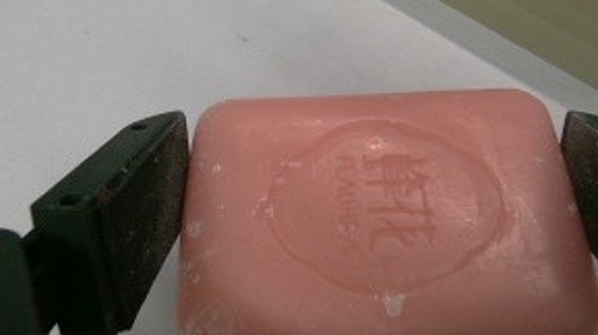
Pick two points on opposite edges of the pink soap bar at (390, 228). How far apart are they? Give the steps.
Actual size ~ 6.6 cm
Opposite edges: (183, 236), (580, 221)
Size in the image = sqrt((580 - 183)**2 + (236 - 221)**2) = 397 px
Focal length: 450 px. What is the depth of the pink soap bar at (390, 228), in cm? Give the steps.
Depth = focal length * actual size / size in the image = 450 * 6.6 / 397 = 7.5 cm
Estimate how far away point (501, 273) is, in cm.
7.6
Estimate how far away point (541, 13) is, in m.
0.12
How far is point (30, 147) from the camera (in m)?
0.12
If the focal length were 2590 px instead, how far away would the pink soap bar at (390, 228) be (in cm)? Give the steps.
Depth = focal length * actual size / size in the image = 2590 * 6.6 / 397 = 43.1 cm
